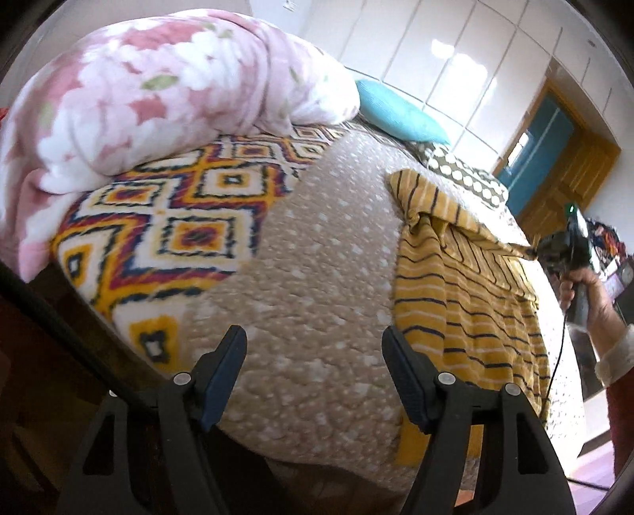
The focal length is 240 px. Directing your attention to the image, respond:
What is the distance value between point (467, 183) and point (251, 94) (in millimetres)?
783

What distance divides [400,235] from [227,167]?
11.13 inches

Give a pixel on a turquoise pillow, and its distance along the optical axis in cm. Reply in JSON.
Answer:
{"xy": [396, 111], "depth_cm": 68.9}

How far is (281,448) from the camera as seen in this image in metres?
0.133

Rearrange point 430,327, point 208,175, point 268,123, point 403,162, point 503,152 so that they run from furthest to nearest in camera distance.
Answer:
point 503,152 → point 403,162 → point 268,123 → point 208,175 → point 430,327

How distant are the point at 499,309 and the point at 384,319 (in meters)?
0.244

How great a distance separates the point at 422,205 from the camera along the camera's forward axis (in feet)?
1.203

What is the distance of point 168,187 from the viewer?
266 millimetres

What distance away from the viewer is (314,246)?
26.8 cm

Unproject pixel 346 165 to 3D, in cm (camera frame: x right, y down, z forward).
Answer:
(6.6, -20.5, 46.9)

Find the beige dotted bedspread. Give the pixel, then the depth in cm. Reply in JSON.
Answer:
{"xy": [317, 258], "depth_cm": 25.7}

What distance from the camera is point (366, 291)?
0.249 meters

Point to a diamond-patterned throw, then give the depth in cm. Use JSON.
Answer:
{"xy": [170, 222], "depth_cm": 22.4}

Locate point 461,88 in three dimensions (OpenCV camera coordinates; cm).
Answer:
(127.0, -152.6, 139.0)

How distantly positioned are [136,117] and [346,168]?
385mm

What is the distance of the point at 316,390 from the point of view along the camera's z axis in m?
0.158

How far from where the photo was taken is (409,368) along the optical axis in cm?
7.7

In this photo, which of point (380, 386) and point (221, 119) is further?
point (221, 119)

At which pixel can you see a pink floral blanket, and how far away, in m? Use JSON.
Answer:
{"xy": [159, 87], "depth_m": 0.201}

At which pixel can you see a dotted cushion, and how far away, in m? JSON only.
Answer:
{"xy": [464, 174], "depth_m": 0.722}

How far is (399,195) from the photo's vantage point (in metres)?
0.415

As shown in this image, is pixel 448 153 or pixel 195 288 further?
pixel 448 153
